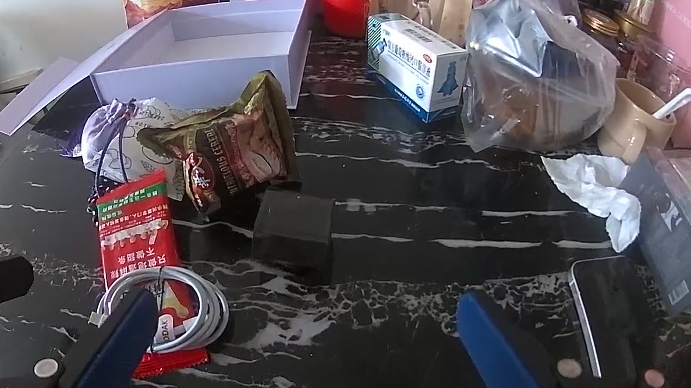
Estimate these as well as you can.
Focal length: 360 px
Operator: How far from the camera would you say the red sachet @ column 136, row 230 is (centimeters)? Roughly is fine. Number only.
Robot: 22
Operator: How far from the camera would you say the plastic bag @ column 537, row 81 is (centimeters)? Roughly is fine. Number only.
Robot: 23
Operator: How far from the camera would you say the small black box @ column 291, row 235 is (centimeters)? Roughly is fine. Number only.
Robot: 20
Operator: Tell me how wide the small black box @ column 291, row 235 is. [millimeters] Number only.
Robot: 43
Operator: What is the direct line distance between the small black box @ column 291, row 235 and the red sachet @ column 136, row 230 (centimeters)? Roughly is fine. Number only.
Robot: 11
